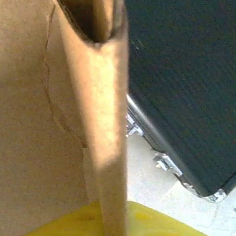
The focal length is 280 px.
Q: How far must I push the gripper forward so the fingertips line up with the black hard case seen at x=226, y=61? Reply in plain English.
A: Projected onto the approach axis, the distance from the fingertips to the black hard case seen at x=226, y=61 comes to 6.9 in.
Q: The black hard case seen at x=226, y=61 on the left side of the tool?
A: No
